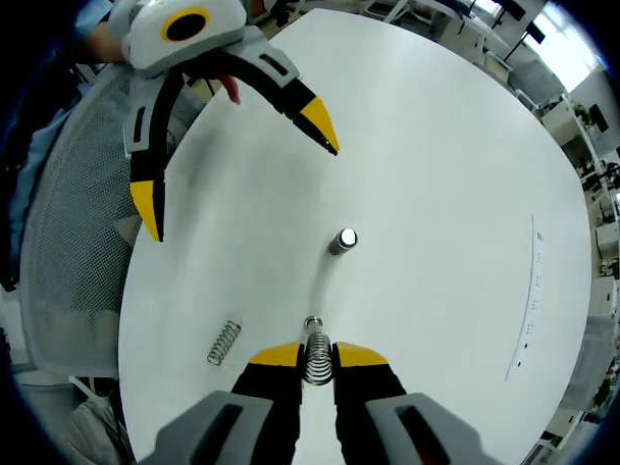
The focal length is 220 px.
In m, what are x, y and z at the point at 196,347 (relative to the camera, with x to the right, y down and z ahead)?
(-0.125, 0.122, 0.186)

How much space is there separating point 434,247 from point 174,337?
1.029ft

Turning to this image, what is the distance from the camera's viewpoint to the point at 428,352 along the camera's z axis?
0.189m

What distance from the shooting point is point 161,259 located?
205 millimetres

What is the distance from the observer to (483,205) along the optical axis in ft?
0.752

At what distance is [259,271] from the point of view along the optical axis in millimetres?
206

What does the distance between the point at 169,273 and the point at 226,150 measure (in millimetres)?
158

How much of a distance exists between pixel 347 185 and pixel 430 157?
12.9 centimetres

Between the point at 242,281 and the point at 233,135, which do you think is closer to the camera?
the point at 242,281

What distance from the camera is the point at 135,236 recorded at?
0.241 m

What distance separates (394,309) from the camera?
20.0 centimetres

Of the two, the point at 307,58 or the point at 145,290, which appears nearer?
the point at 145,290

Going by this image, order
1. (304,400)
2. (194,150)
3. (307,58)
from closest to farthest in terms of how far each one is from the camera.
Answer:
1. (304,400)
2. (194,150)
3. (307,58)

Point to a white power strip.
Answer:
(529, 318)

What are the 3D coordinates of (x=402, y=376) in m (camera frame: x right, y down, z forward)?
(0.101, 0.159, 0.183)

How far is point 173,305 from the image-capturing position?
0.639 ft

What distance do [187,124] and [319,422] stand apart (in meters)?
0.441

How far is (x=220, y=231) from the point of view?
8.39 inches

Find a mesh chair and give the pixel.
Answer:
(70, 257)
